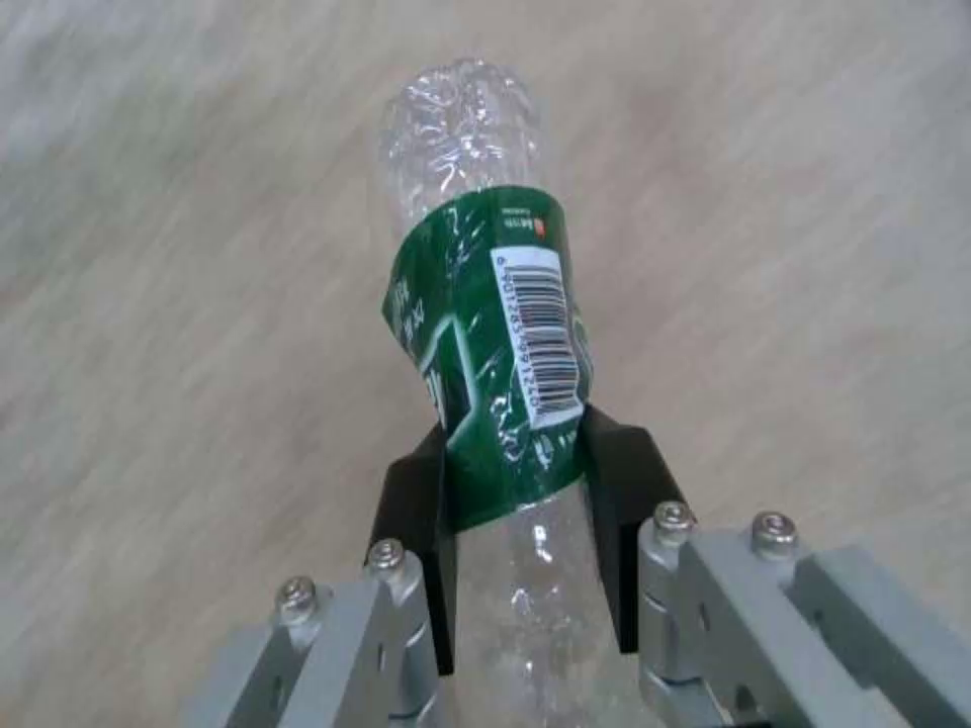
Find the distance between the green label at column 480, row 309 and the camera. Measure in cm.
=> The camera is 11.4 cm from the green label at column 480, row 309.
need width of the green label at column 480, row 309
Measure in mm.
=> roughly 41 mm
